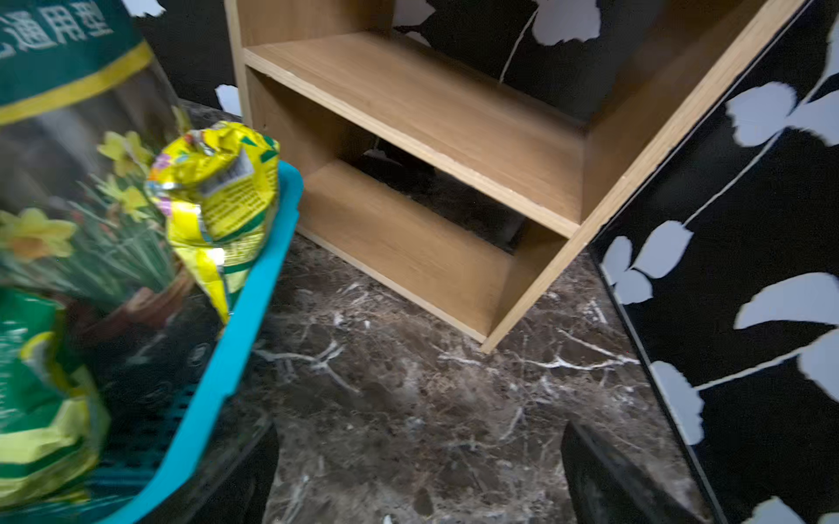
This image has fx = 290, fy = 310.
(1) what correction lines the end effector up with the bag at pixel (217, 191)? horizontal and vertical
Give it in cm. Digits only. Count left and up as positive.
Solution: [10.6, 5.3]
(2) Determine the axial distance between the fingertips and the bag. Give it in cm. Digits only.
Solution: 9.3
